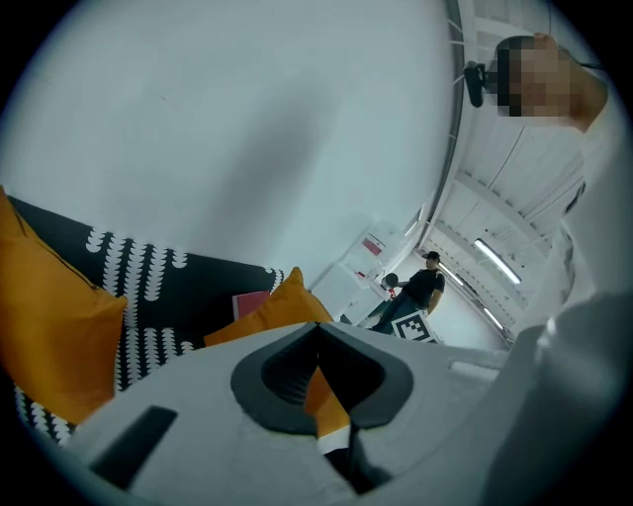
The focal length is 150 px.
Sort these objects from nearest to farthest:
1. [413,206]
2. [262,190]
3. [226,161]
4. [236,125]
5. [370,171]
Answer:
[236,125] < [226,161] < [262,190] < [370,171] < [413,206]

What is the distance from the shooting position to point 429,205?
8.432ft

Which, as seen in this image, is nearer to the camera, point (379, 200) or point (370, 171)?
point (370, 171)

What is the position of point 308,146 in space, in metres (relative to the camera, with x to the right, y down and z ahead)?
(-0.029, -0.367, 0.462)

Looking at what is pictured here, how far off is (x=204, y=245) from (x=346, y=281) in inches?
36.23

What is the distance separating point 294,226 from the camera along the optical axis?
682mm

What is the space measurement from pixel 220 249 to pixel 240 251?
0.285ft

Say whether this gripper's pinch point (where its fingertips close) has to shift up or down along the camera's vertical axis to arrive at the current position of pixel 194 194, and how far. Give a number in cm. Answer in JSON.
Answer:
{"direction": "up", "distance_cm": 21.3}

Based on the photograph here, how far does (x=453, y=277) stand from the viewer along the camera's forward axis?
4261 mm

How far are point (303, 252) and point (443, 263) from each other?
609.7cm

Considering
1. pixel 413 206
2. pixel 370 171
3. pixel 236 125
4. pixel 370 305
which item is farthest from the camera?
pixel 370 305

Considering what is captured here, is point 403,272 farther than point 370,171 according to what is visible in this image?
Yes

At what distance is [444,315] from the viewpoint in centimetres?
415.7

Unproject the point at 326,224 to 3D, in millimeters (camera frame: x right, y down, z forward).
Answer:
(59, -147, 830)

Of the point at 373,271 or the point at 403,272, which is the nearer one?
the point at 373,271

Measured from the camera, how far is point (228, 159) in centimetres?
34.3

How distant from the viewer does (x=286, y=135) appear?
394 mm

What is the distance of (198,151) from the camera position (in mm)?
278

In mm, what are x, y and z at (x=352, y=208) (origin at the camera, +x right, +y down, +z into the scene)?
(221, -263, 880)

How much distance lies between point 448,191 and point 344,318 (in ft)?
8.797

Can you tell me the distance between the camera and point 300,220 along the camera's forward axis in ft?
2.236

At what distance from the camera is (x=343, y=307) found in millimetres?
1070

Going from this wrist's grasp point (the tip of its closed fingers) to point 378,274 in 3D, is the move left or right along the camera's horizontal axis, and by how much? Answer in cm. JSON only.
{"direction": "right", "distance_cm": 43.4}

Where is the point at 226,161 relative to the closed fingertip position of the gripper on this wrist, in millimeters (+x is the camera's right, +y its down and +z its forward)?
(-256, -302, 233)

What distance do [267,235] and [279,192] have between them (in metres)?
0.193

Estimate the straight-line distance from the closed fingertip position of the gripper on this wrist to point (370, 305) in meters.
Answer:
2.139

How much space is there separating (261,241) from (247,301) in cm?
25.9
